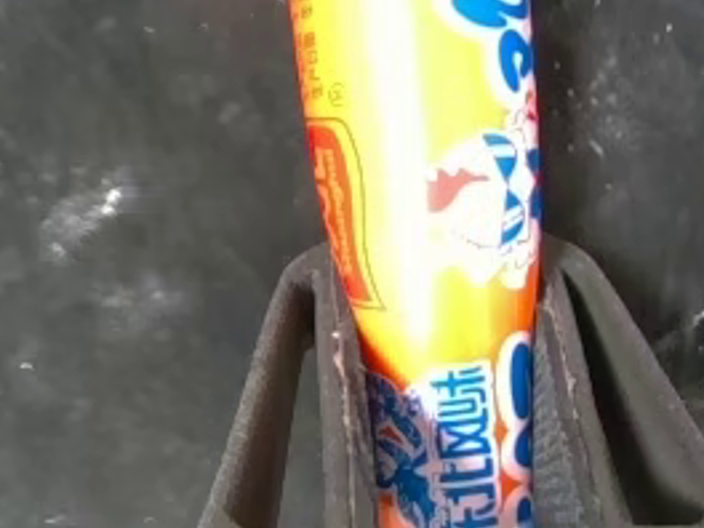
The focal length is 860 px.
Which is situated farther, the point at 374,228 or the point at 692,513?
the point at 374,228

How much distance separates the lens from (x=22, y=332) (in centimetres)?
12.4

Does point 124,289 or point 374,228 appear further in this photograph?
point 124,289

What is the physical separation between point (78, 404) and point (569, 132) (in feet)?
0.261

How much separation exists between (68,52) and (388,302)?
58mm

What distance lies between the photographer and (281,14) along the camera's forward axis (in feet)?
0.386

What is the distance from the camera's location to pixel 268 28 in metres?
0.118

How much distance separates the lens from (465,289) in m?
0.098

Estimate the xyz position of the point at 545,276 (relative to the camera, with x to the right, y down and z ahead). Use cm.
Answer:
(2.4, 0.2, 10.6)

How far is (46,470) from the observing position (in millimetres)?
126

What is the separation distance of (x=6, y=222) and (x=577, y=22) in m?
0.083

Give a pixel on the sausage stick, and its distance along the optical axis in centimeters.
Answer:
(420, 166), 9.5 centimeters

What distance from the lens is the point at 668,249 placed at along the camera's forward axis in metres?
0.120

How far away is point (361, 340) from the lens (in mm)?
103

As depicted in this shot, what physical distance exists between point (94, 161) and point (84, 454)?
0.140ft

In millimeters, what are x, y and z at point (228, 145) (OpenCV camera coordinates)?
(-17, -16, 120)

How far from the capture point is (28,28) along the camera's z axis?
119 millimetres
